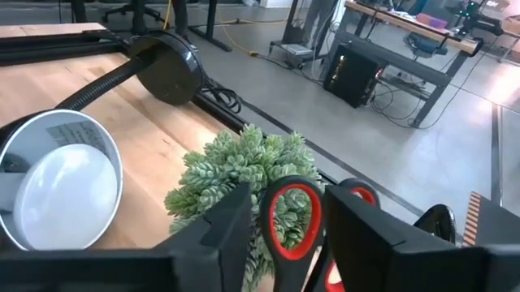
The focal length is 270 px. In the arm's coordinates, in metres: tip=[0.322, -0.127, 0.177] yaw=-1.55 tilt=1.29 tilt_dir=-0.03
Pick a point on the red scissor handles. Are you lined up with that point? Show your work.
Red scissor handles: at (293, 215)
Where the gripper would land, going straight down: below the picture
Gap right in the picture ≈ 0.024 m
Gap up in the picture ≈ 0.049 m
Picture right, in the arm's axes = (cos(yaw), sin(yaw)) = (cos(-1.55), sin(-1.55)) = (0.021, -1.000)
Picture up, in the arm's axes = (-sin(yaw), cos(yaw)) = (1.000, 0.021)
Move = gap right × picture right + gap up × picture up = 0.024 × (0.021, -1.000) + 0.049 × (1.000, 0.021) = (0.050, -0.023) m
New position = tip + move = (0.322, -0.127) + (0.050, -0.023) = (0.372, -0.150) m
Distance to move = √(0.050² + (-0.023)²) = 0.055 m
Lined up (within 0.02 m)? 0.055 ≥ 0.02, so no
